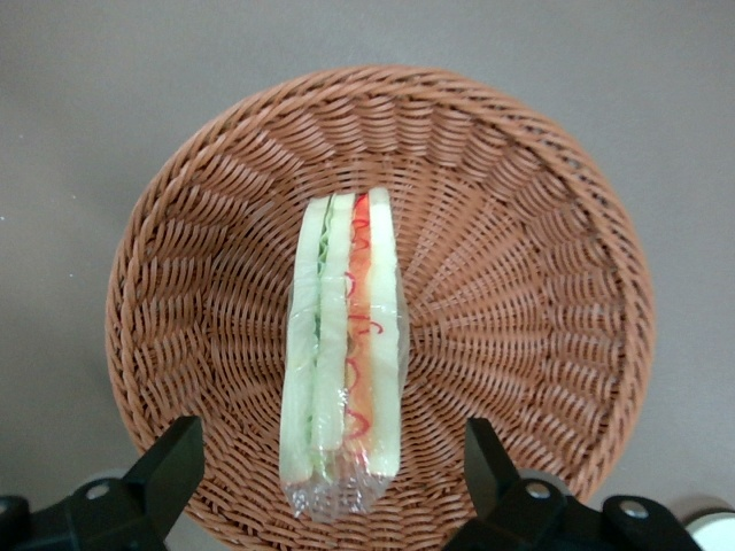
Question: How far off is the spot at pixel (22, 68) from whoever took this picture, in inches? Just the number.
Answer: 10.4

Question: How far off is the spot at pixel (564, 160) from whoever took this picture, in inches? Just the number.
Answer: 8.7

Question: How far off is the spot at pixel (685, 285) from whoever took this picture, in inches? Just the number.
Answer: 11.3

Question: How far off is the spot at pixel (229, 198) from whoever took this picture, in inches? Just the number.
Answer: 10.0

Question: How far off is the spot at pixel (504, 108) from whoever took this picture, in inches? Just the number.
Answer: 8.5

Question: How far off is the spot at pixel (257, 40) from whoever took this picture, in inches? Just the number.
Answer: 10.3

